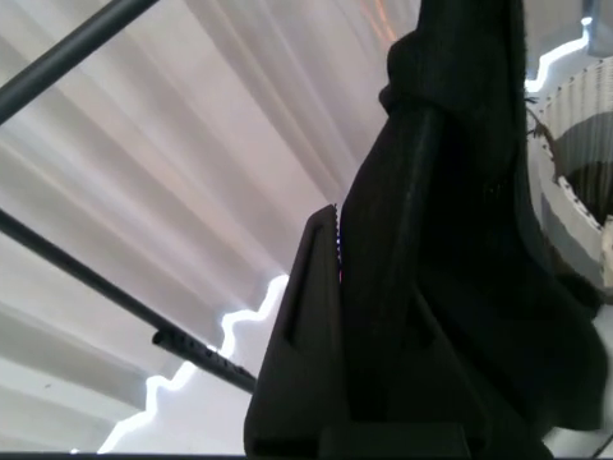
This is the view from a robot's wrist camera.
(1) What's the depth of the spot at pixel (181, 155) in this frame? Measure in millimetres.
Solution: approx. 1169 millimetres
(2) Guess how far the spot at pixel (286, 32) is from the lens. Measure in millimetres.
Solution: approx. 1133 millimetres
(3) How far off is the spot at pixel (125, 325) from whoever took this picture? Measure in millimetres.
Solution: approx. 1353 millimetres
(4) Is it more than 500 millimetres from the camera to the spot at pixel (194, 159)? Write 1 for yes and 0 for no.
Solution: 1
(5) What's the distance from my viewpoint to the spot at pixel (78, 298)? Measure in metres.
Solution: approx. 1.211 metres
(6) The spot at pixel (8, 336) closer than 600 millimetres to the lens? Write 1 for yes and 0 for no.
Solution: 0
